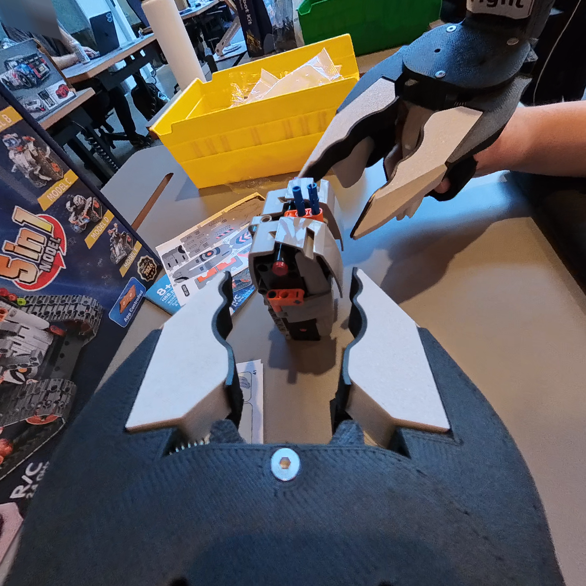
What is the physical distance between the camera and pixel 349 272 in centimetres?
25.1

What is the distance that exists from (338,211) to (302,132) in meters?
0.234

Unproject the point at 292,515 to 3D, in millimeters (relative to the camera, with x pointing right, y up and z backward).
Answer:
(0, -39, -43)

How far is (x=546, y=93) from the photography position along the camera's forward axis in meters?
0.781

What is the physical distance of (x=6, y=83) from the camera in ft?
4.040

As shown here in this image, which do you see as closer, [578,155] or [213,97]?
[578,155]

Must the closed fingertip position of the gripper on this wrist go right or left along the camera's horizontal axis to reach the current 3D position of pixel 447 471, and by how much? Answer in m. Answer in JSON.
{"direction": "right", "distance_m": 0.033}

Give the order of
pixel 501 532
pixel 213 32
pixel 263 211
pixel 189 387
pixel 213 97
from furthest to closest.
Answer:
pixel 213 32
pixel 213 97
pixel 263 211
pixel 189 387
pixel 501 532

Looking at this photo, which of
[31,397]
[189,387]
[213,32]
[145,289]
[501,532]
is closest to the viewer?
[501,532]

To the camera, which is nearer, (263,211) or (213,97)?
(263,211)

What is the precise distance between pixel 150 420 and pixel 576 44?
1256 millimetres

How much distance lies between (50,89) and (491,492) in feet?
7.581

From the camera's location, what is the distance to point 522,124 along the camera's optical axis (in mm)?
196

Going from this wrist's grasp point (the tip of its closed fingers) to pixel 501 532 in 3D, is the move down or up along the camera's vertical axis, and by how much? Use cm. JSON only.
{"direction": "down", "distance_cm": 5.7}

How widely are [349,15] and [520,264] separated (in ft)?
2.158

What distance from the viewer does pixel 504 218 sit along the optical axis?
247mm

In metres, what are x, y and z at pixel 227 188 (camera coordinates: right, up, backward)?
(-0.107, 0.172, -0.405)

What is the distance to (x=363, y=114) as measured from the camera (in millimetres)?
168

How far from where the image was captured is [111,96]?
2291 millimetres

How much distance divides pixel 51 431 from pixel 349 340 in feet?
0.841

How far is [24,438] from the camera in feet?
0.602

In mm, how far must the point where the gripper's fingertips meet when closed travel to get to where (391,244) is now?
155

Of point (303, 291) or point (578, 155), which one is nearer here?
point (303, 291)

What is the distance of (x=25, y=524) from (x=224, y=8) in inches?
199.62

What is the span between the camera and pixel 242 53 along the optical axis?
893mm

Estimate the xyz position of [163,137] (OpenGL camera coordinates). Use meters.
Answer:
(-0.184, 0.220, -0.347)

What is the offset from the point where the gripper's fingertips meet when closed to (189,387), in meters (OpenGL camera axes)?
(-0.029, -0.041, 0.083)
